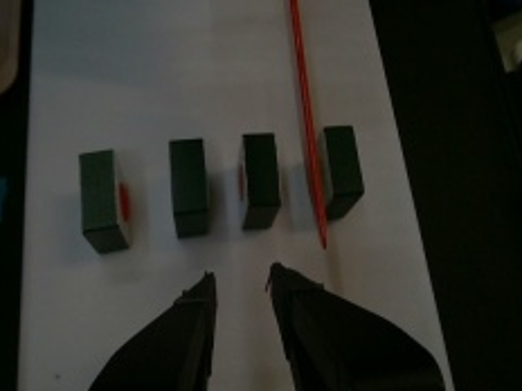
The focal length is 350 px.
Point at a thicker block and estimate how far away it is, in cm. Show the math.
Pixel: (340, 165)
Edge pixels: (322, 173), (358, 170)
Size in the image = √((358 − 322)² + (173 − 170)²) = 36 px
Physical size ≈ 2.0 cm
Depth = focal length × physical size ÷ size in the image = 350 × 2.0 ÷ 36 = 19.4 cm
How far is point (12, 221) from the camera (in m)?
0.213
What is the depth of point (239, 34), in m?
0.254
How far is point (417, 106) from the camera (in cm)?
25.2
